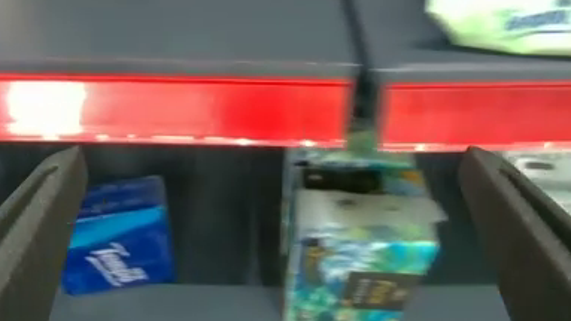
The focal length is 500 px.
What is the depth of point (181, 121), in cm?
29.3
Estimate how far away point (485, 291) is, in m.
0.657
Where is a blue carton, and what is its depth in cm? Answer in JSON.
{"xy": [115, 233], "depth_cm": 57.1}
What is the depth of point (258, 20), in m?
0.321
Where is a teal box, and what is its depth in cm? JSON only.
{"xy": [361, 248], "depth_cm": 48.2}
